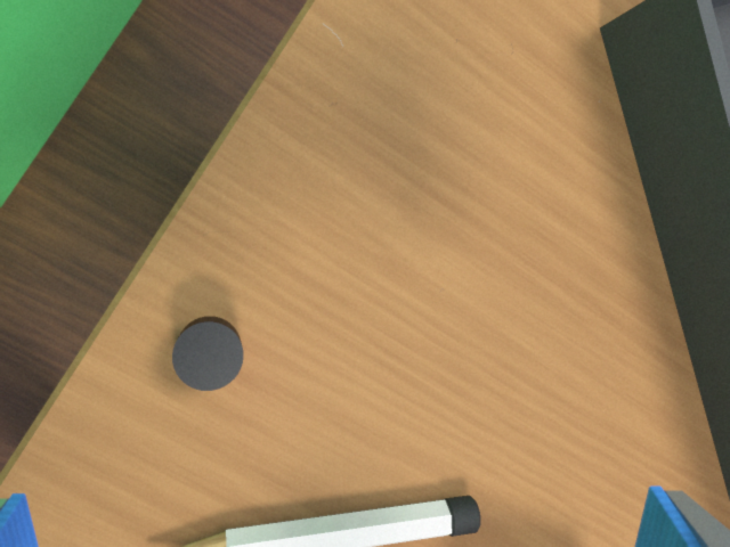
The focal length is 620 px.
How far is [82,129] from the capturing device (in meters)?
0.905

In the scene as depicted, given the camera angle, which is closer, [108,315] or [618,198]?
[108,315]

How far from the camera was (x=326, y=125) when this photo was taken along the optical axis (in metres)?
0.182

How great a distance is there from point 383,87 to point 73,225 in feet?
2.748

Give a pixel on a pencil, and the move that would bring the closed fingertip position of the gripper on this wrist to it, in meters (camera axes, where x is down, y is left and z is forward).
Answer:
(359, 527), offset (0.031, -0.002, 0.075)

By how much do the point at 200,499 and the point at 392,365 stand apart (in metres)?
0.067

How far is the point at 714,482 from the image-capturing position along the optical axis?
0.708 ft

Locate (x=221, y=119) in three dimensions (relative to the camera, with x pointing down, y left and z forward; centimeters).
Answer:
(-23.5, 21.8, 95.0)

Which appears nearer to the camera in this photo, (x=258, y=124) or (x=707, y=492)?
(x=258, y=124)

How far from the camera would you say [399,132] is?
7.37 inches

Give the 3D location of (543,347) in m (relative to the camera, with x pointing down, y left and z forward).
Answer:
(0.024, -0.057, 0.200)

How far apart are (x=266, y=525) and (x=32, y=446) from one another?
0.218 ft

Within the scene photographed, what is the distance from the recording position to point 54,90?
0.816 metres

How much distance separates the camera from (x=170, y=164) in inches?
36.78

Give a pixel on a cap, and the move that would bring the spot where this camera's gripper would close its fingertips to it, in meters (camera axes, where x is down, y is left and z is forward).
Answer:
(208, 353), offset (-0.020, 0.036, 0.058)

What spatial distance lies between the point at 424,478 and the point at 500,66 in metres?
0.130

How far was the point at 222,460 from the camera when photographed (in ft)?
0.583

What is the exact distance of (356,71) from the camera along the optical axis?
0.184 m

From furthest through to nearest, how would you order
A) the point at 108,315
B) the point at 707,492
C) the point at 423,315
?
the point at 707,492 > the point at 423,315 > the point at 108,315
